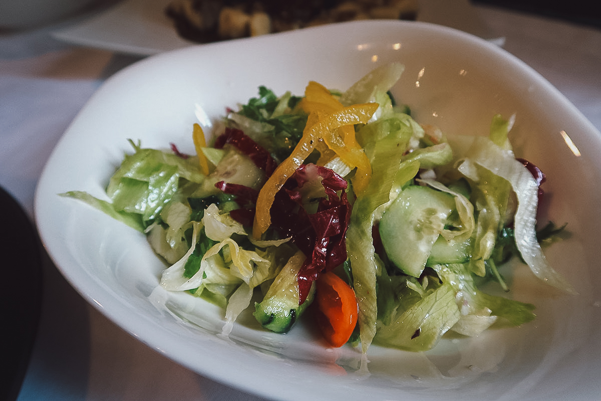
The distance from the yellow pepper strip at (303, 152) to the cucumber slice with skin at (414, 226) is 5.1 centimetres.
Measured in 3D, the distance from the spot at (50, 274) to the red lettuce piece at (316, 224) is 12.4 centimetres.
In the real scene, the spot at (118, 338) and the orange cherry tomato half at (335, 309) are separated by 9.1 centimetres, point to point.
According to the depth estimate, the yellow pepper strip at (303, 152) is 21.0 centimetres from the camera.
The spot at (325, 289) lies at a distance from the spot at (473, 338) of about 5.6 centimetres.
